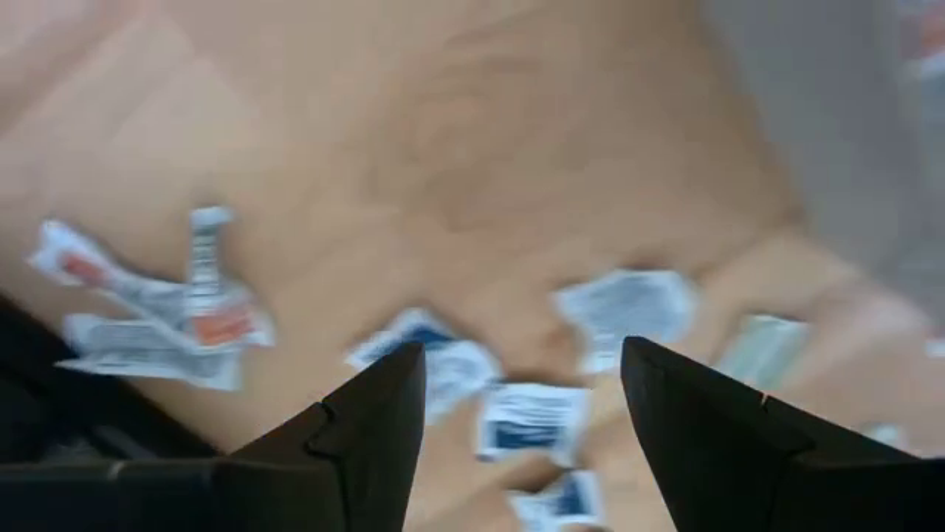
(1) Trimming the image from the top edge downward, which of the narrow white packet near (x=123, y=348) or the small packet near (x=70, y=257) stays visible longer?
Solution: the narrow white packet
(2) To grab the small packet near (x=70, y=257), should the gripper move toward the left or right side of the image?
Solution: left
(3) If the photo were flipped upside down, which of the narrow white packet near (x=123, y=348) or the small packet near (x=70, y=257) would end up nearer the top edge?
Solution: the narrow white packet
